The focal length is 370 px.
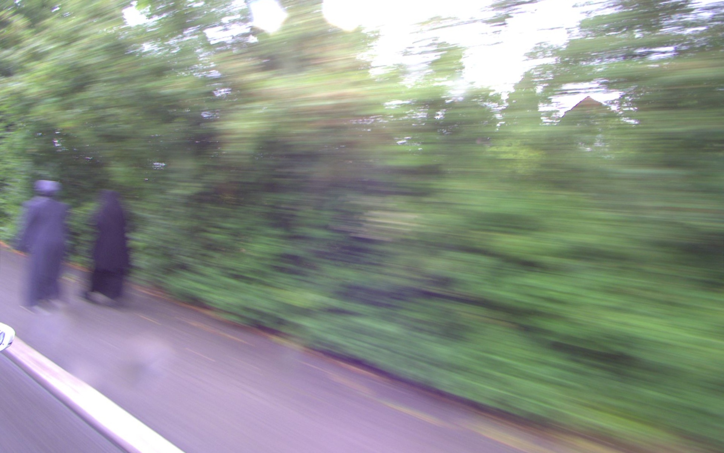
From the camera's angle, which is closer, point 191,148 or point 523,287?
point 523,287

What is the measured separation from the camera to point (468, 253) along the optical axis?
3663 mm

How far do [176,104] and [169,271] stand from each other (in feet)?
8.90

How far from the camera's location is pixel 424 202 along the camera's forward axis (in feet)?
13.1

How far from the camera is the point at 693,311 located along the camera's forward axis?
326cm

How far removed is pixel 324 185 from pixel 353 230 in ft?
2.23

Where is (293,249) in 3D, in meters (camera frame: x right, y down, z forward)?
(-0.90, 0.16, 4.77)

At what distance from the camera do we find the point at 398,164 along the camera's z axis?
3.59m

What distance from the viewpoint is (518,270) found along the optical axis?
351 cm

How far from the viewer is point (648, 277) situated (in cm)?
317

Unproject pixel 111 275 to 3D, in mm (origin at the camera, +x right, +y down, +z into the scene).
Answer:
(-3451, 506, 5099)

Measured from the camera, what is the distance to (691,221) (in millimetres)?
3405

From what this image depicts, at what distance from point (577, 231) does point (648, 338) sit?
0.98m

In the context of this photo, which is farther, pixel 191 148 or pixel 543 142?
pixel 191 148

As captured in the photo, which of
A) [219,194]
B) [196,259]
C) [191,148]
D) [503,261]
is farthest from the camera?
[196,259]

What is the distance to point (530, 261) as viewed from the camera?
3345mm

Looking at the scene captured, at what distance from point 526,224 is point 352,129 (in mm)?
1829

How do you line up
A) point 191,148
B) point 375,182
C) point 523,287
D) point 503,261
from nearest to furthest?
point 523,287 → point 503,261 → point 375,182 → point 191,148

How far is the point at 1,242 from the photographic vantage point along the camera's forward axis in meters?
9.63

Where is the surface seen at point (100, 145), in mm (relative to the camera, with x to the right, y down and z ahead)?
(-4081, -1354, 5776)

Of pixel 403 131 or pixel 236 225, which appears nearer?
pixel 403 131

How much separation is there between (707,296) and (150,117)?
6601 millimetres

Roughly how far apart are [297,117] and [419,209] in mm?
1336
